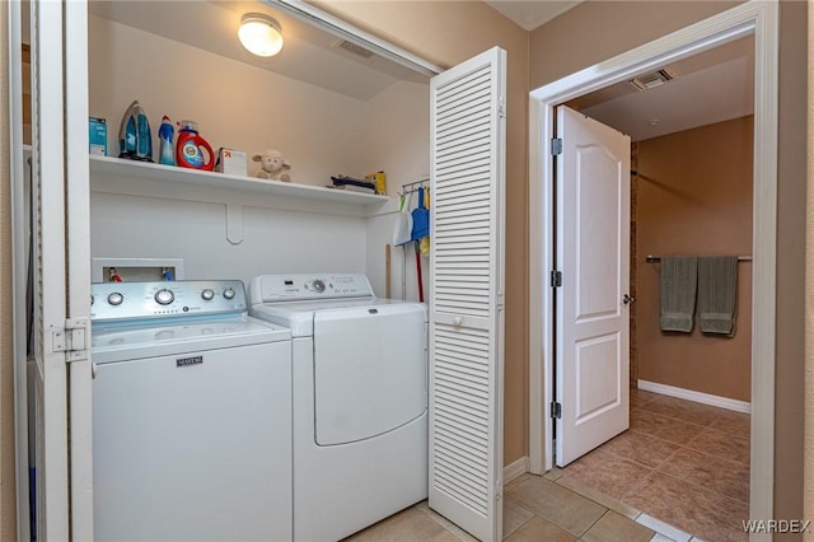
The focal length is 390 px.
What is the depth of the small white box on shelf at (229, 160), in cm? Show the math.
Edges: (216, 162), (247, 161)
Actual span ~ 16.6 cm
Span in pixels = sqrt((247 - 216)**2 + (162 - 161)**2) = 31 px
Distance from the camera = focal length * actual span / span in pixels = 390 * 16.6 / 31 = 208.8 cm
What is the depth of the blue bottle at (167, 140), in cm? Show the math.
Edges: (166, 115), (166, 165)
Actual span ~ 24.8 cm
Span in pixels = 165 - 115 = 50 px
Distance from the camera = focal length * actual span / span in pixels = 390 * 24.8 / 50 = 193.4 cm
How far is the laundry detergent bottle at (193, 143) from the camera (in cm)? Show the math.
Edges: (192, 121), (192, 169)
Actual span ~ 24.6 cm
Span in pixels = 169 - 121 = 48 px
Distance from the camera = focal length * actual span / span in pixels = 390 * 24.6 / 48 = 199.9 cm
